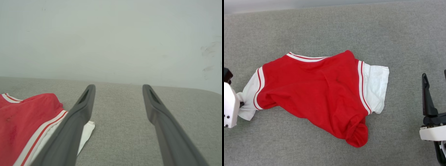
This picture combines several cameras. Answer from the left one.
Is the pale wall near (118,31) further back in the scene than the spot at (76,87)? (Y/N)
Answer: Y
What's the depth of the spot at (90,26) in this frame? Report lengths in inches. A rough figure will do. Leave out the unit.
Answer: 21
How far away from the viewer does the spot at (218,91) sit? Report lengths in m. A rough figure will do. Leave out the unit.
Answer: 0.56
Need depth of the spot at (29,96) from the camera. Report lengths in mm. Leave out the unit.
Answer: 339
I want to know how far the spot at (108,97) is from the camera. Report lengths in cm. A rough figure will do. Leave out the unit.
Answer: 33
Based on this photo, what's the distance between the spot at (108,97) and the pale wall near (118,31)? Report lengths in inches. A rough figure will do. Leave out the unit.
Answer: 13
